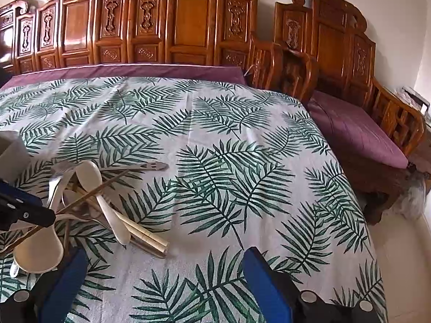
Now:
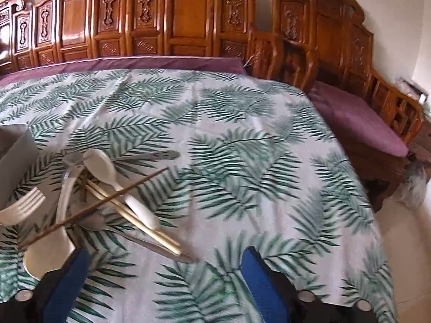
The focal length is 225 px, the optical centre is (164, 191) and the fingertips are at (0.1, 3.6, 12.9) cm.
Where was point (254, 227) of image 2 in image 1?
[239, 243]
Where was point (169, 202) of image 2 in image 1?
[152, 215]
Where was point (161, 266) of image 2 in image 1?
[140, 281]
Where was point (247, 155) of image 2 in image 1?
[237, 167]
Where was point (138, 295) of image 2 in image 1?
[115, 309]
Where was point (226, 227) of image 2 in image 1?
[210, 242]
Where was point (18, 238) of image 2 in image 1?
[4, 244]
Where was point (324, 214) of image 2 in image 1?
[315, 230]
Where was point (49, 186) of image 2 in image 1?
[37, 194]
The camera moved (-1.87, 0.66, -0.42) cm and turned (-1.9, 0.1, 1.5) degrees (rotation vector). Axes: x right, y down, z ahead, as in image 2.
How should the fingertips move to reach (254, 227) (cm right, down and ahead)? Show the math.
In image 1: (239, 243)
Lens distortion: too large to triangulate
Depth ≈ 23.7 cm
Right of the camera ≈ 10.1 cm
Down from the camera ≈ 4.0 cm
From the fingertips = (right, down, depth) − fingertips = (10.1, 4.0, 23.7) − (0.1, 3.6, 12.9) = (10.0, 0.4, 10.8) cm
Is that point where the fingertips would close? no
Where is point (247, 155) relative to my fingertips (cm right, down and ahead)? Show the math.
In image 1: (237, 167)
Lens distortion: too large to triangulate
Depth ≈ 31.9 cm
Right of the camera ≈ 12.3 cm
Down from the camera ≈ -5.5 cm
From the fingertips = (right, down, depth) − fingertips = (12.3, -5.5, 31.9) − (0.1, 3.6, 12.9) = (12.2, -9.1, 19.0) cm
Is that point where the fingertips would close? no
